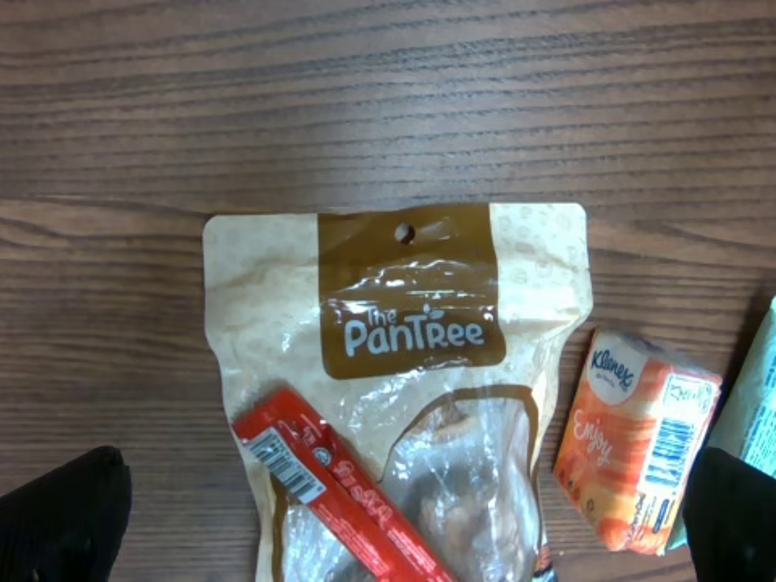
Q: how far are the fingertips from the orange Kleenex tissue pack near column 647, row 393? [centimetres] Something like 13.1 centimetres.
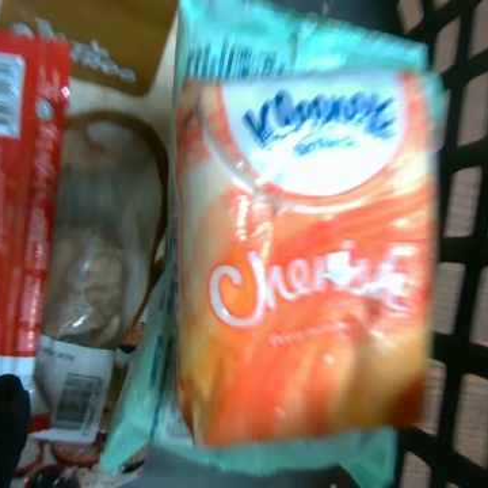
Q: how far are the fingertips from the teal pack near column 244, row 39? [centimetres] Something like 8.6 centimetres.
